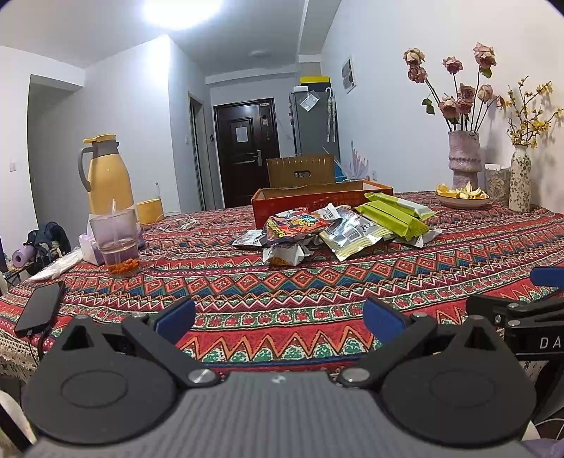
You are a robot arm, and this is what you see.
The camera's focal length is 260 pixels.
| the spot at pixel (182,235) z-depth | 0.63m |
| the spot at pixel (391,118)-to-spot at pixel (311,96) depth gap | 1.44m |
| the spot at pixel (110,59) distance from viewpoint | 2.35m |
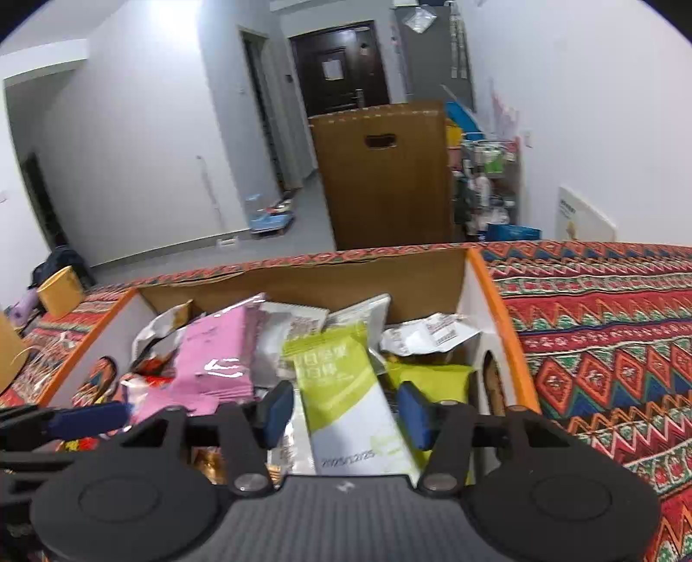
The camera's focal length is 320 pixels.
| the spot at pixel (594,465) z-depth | 0.05m |
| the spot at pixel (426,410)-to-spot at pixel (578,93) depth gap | 0.56m |
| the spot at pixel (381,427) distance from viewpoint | 0.14m |
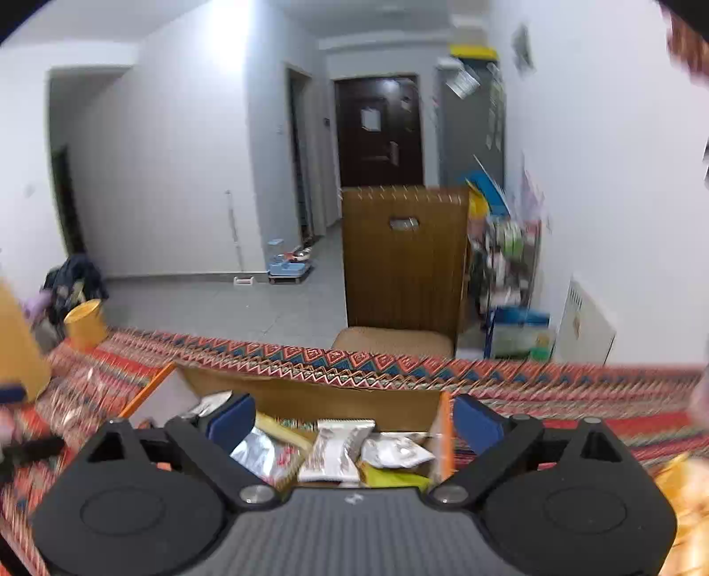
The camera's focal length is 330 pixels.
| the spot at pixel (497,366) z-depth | 0.43m |
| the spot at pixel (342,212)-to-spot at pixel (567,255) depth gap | 0.18m |
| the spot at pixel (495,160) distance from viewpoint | 2.30m |
